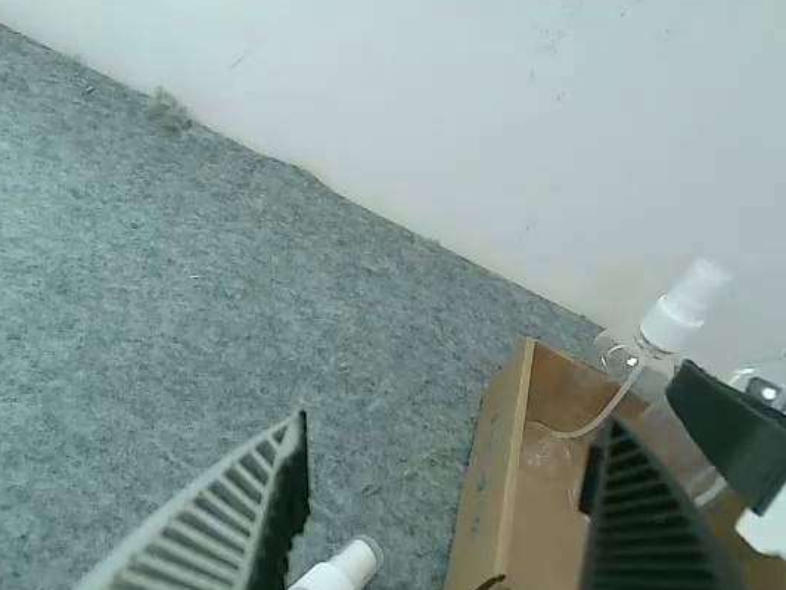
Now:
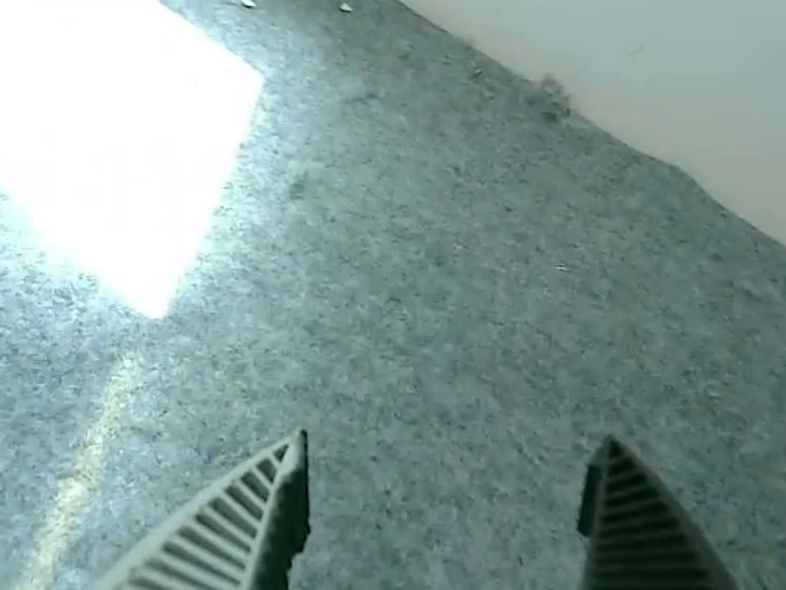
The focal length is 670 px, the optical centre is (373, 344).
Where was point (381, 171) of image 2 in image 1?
out of view
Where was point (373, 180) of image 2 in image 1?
out of view
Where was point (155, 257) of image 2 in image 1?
out of view
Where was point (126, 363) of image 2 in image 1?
out of view
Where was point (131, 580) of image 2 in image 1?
on the gripper
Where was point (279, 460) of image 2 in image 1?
on the gripper
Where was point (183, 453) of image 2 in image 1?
out of view
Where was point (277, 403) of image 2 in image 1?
out of view
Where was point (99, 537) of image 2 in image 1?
out of view
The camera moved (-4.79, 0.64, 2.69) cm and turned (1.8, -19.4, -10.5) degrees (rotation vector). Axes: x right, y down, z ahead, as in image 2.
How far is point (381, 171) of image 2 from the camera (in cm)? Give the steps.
In image 1: out of view, so can't triangulate
Depth by eye ≈ 26.4 cm
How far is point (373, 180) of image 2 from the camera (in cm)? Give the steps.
In image 1: out of view, so can't triangulate
Depth by eye ≈ 26.2 cm
